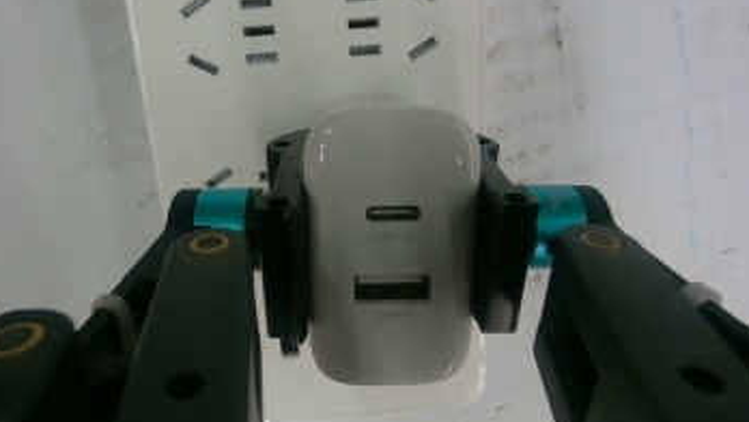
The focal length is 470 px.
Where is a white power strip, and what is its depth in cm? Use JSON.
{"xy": [285, 24], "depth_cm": 10.9}
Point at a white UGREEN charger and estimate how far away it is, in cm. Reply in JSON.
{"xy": [392, 149], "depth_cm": 9.0}
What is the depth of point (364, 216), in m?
0.092
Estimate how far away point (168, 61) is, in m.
0.111
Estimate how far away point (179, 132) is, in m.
0.115
